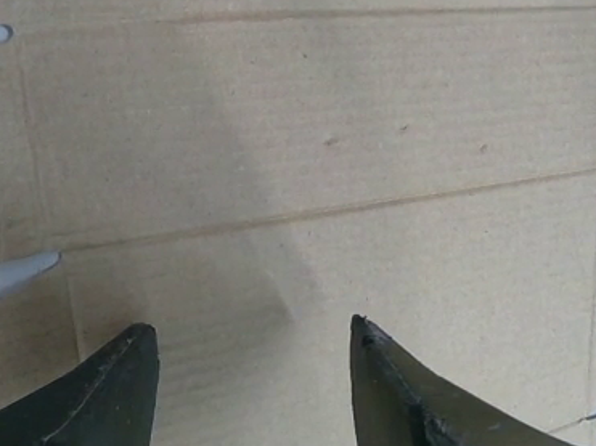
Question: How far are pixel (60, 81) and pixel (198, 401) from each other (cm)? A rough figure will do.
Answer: 8 cm

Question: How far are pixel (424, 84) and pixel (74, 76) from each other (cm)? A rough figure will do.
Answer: 9 cm

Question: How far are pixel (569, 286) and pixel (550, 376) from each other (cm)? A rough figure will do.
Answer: 3 cm

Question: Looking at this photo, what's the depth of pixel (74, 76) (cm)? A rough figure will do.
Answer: Approximately 13 cm.

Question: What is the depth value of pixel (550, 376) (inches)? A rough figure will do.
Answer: The camera is 9 in from pixel (550, 376).

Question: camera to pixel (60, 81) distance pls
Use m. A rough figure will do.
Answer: Estimated at 0.13 m.

